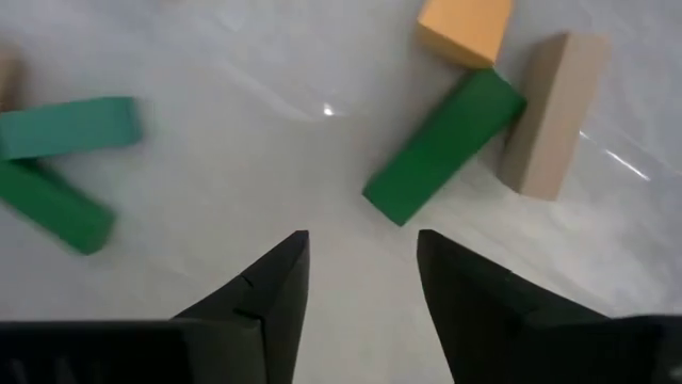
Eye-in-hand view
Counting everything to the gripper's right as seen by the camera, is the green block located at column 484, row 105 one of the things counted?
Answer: yes
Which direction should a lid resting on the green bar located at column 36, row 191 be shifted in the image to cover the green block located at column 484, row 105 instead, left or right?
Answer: right
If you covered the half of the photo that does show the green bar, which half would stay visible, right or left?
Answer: right
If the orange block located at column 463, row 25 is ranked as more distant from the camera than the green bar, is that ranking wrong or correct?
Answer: wrong
